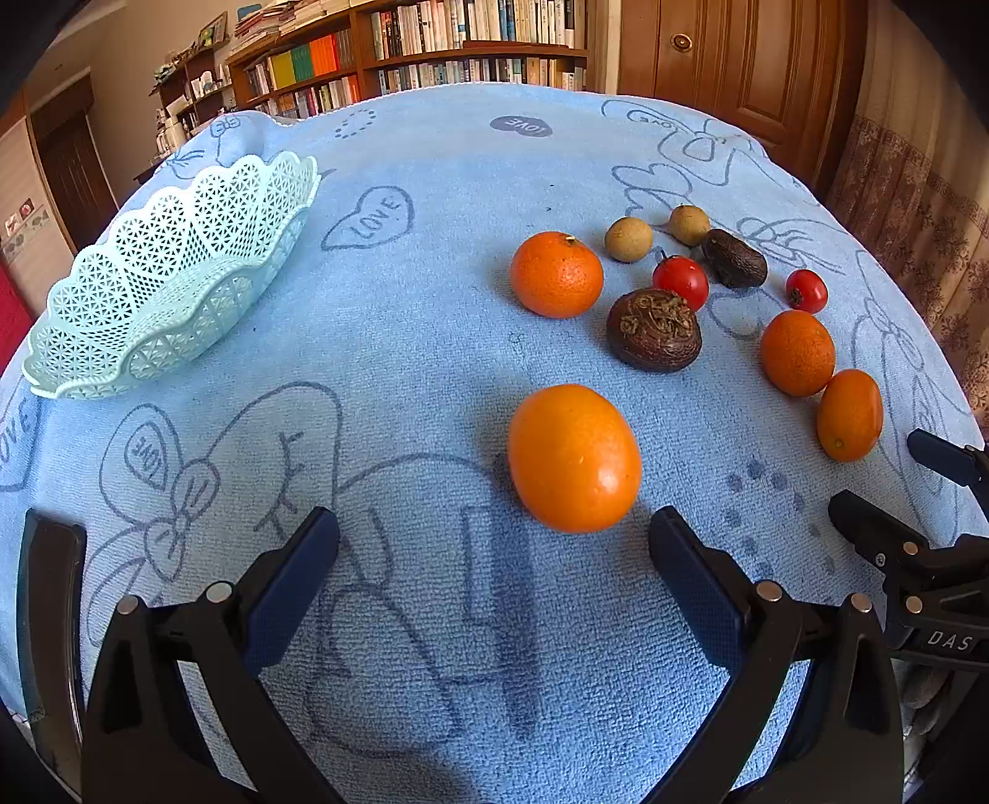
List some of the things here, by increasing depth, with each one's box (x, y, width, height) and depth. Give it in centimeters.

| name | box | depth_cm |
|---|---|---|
| orange fruit | [507, 385, 135, 148] | 9.0 |
| orange fruit | [760, 310, 76, 87] | 11.9 |
| orange fruit | [509, 231, 95, 88] | 14.1 |
| red cherry tomato | [652, 255, 57, 57] | 14.8 |

